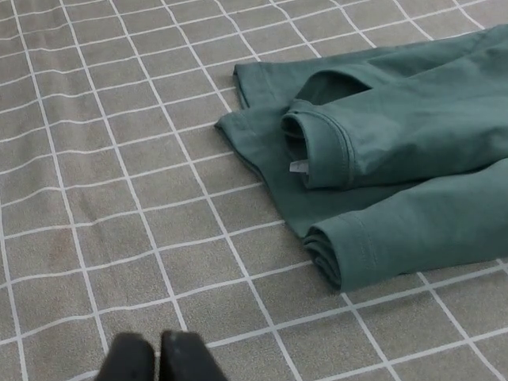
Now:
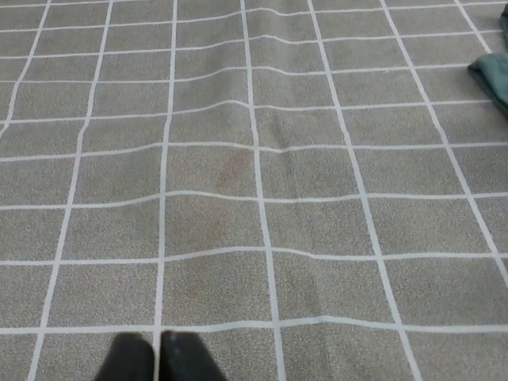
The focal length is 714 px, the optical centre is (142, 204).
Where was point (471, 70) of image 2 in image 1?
[216, 128]
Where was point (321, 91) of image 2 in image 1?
[113, 164]
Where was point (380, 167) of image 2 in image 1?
[164, 224]
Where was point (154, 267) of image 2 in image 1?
[14, 344]
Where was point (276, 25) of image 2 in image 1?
[68, 107]
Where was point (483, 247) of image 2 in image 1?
[239, 273]
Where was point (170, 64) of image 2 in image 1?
out of view
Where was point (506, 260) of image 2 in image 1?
[254, 281]
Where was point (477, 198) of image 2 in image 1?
[231, 236]
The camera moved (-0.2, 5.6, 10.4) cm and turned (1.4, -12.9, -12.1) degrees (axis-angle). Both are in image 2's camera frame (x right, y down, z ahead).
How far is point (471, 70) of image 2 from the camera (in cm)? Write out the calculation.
Match in image 1: (216, 128)
Lens distortion: small
Without the rotation = (216, 128) rotated by (-1.4, 12.9, 12.1) degrees = (397, 178)
Shift in y = 178 - 70 = 108 px
Pixels from centre = 178 - 204 = -26 px
Depth = (focal length · move down - pixels from centre · move ahead) / shift = (714 · 5.6 - (-26) · 10.4) / 108 = (3998.4 - (-270.4)) / 108 = 4268.8 / 108 = 39.5 cm
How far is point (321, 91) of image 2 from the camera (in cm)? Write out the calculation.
Match in image 1: (113, 164)
Lens distortion: small
Without the rotation = (113, 164) rotated by (-1.4, 12.9, 12.1) degrees = (281, 193)
Shift in y = 193 - 91 = 102 px
Pixels from centre = 193 - 204 = -11 px
Depth = (focal length · move down - pixels from centre · move ahead) / shift = (714 · 5.6 - (-11) · 10.4) / 102 = (3998.4 - (-114.4)) / 102 = 4112.8 / 102 = 40.3 cm
